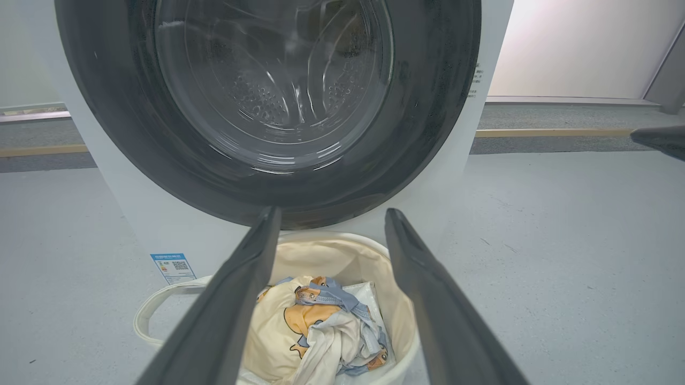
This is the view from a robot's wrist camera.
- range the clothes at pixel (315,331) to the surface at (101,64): 43.0 centimetres
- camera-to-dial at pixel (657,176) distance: not found
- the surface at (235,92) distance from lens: 39.4 centimetres
